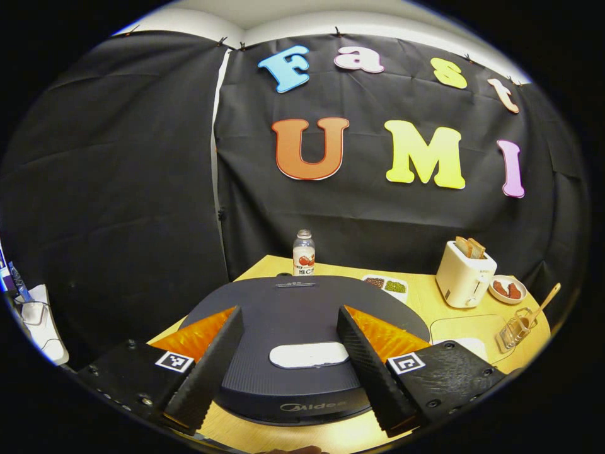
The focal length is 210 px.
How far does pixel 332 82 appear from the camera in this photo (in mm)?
615

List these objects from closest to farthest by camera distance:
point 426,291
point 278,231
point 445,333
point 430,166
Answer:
1. point 445,333
2. point 426,291
3. point 430,166
4. point 278,231

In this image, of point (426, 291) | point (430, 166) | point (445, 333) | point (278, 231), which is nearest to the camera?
point (445, 333)

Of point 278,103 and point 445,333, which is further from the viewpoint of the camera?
point 278,103

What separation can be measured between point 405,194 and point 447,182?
191 millimetres

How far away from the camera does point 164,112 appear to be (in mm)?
528

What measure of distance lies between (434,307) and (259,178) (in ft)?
2.603

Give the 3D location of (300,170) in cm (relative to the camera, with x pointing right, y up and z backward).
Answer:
(-0.5, 24.2, -73.3)

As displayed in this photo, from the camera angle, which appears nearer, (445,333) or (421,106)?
(445,333)

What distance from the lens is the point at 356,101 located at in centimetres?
61.9

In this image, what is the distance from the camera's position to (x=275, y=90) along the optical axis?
0.679 metres

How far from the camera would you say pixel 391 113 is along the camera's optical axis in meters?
0.595

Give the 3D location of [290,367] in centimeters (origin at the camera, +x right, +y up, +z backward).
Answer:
(-0.7, -9.9, -9.6)

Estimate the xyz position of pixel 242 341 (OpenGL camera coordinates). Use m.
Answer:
(-0.045, -0.097, -0.123)

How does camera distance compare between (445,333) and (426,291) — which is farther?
(426,291)

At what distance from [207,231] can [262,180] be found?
361 mm

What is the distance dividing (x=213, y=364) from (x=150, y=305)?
0.866 meters

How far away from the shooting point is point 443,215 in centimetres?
62.9

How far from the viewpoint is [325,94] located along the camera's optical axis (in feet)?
2.091

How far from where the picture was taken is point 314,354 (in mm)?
109

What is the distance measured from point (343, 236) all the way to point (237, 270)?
550 millimetres

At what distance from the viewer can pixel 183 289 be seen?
753 millimetres
